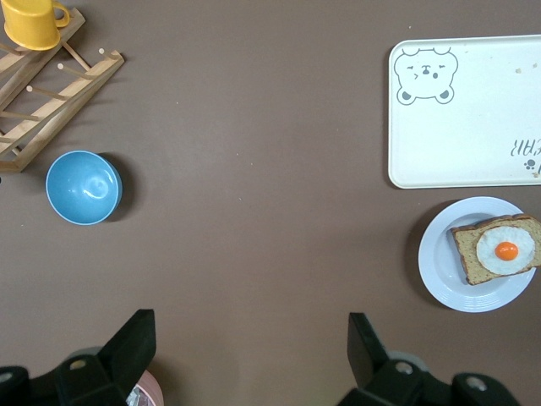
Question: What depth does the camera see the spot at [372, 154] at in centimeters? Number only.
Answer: 61.8

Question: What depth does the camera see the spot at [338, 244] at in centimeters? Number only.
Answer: 63.9

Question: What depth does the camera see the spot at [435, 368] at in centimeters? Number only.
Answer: 66.3

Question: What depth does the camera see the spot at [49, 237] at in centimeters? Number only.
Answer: 65.3

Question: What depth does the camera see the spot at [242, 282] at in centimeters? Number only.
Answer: 65.3

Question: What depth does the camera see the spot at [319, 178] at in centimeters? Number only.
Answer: 62.6

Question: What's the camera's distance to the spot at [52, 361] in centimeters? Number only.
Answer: 68.4

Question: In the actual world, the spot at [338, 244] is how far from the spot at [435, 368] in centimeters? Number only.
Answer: 32.9

